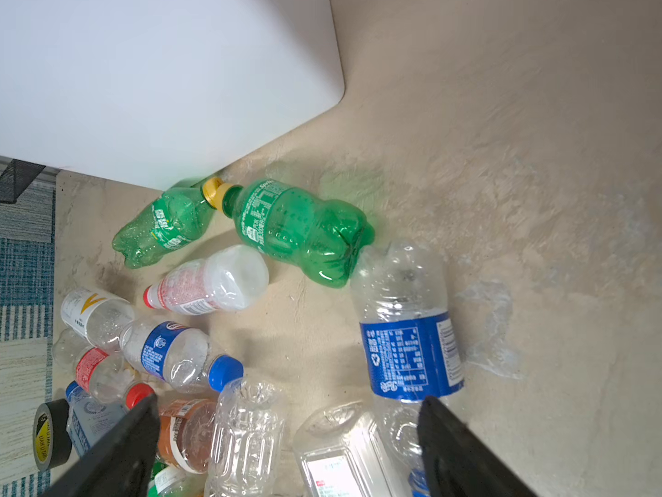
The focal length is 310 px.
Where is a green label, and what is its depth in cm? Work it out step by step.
Position in the image: (268, 191)
Endpoints: (248, 238), (274, 181)
Apparent size = sqrt((274 - 248)^2 + (238 - 181)^2) = 63 px
Real size: about 5.0 cm
Depth = focal length * real size / apparent size = 310 * 5.0 / 63 = 24.6 cm
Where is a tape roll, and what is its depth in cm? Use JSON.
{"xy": [51, 443], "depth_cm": 52.9}
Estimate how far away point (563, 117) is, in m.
0.19
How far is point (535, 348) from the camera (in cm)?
18.7
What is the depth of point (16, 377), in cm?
64.5
